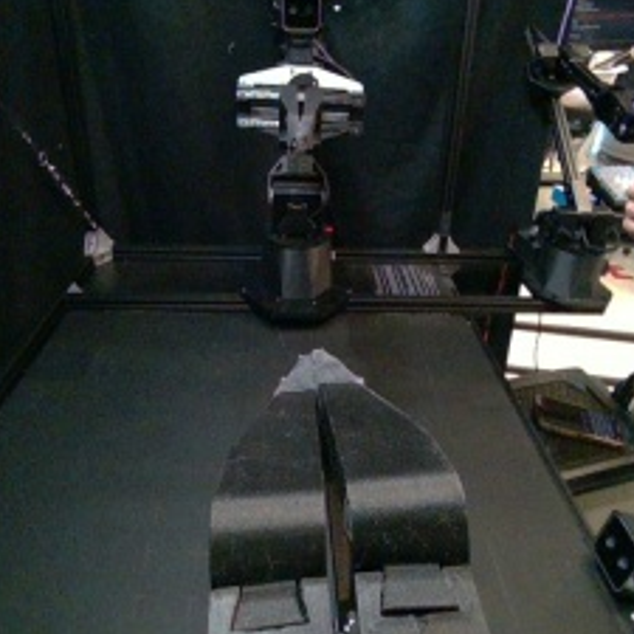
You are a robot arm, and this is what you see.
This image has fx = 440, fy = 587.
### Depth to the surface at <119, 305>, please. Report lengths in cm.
That's 75.4 cm.

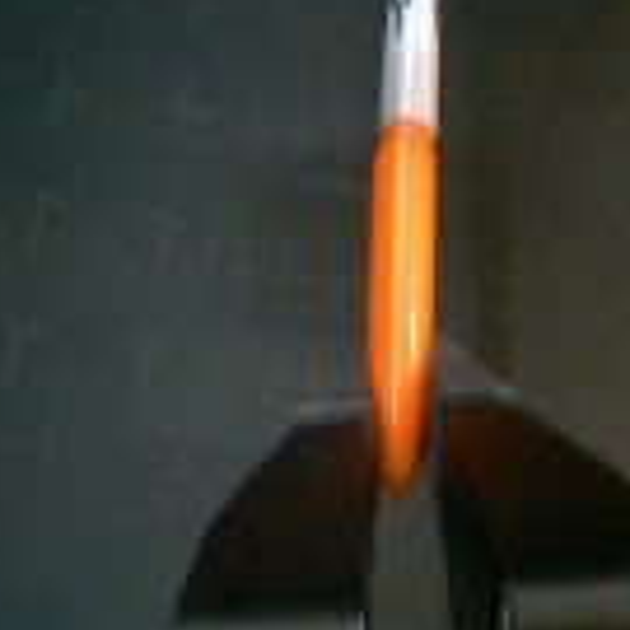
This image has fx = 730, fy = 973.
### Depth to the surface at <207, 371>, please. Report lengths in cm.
That's 27.8 cm.

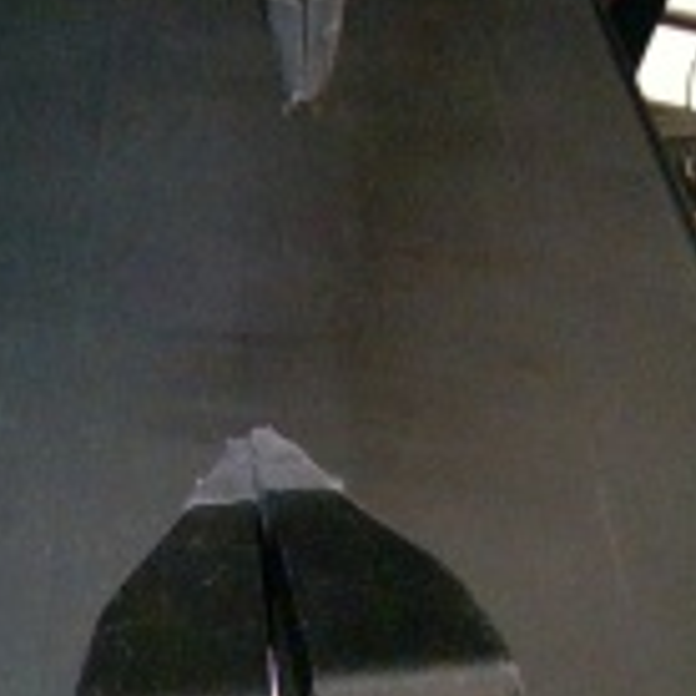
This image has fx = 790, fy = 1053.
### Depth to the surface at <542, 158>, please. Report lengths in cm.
That's 55.6 cm.

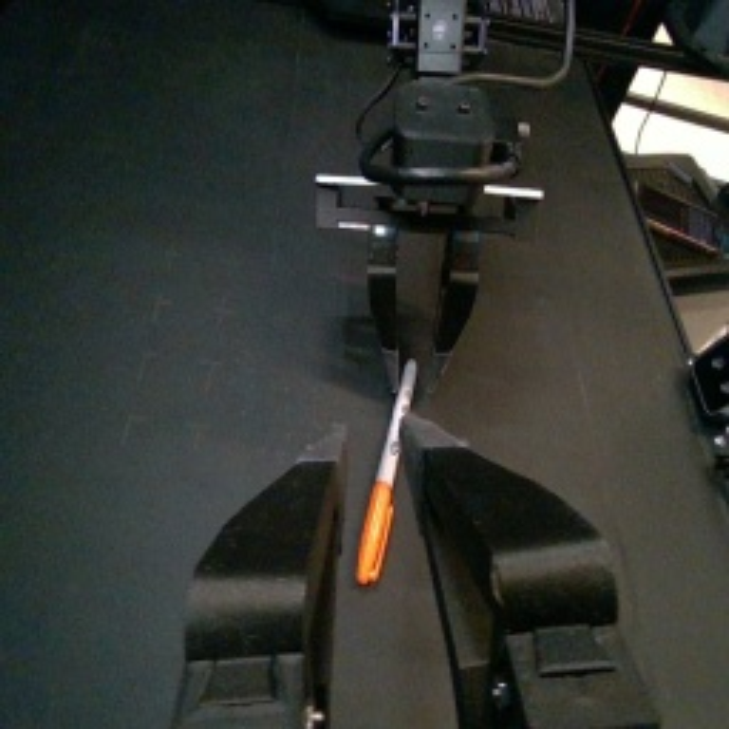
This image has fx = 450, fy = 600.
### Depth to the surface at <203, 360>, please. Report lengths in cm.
That's 34.1 cm.

